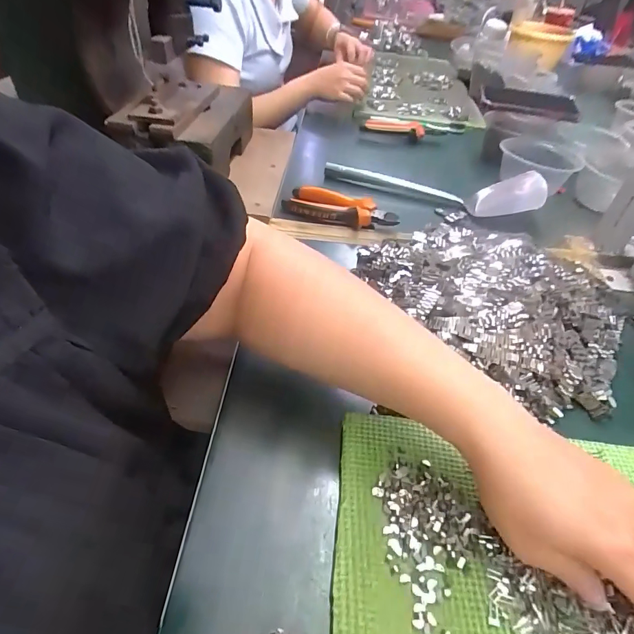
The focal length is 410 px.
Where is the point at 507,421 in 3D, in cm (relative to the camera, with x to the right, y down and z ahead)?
(10.8, 5.9, 23.0)

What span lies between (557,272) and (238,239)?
36.0 centimetres

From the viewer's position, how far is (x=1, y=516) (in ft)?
0.486

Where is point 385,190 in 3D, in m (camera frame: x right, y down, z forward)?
(0.104, -0.193, 0.619)

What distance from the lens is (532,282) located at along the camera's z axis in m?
0.410

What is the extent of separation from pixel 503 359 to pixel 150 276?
0.282 m

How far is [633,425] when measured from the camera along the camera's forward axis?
0.360m

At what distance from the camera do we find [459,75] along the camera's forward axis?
1.139 meters

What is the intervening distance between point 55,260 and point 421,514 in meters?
0.257

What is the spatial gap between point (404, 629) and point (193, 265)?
233 mm

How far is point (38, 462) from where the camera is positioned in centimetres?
16.1

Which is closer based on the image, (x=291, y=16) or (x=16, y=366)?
(x=16, y=366)

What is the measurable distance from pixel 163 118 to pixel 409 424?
19.37 inches

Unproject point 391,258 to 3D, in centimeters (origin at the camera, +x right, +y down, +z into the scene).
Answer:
(8.5, -6.6, 46.1)

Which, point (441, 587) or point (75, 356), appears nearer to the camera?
point (75, 356)

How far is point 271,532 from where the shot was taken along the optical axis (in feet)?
0.861

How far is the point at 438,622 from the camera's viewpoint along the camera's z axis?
0.752 ft

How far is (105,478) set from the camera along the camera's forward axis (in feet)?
0.600

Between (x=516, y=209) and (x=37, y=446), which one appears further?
(x=516, y=209)

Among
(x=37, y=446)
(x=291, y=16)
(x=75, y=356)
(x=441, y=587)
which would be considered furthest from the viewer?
(x=291, y=16)

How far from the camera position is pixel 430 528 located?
0.263 metres

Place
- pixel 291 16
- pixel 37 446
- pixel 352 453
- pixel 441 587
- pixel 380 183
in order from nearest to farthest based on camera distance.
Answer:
pixel 37 446, pixel 441 587, pixel 352 453, pixel 380 183, pixel 291 16

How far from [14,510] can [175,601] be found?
0.124 meters
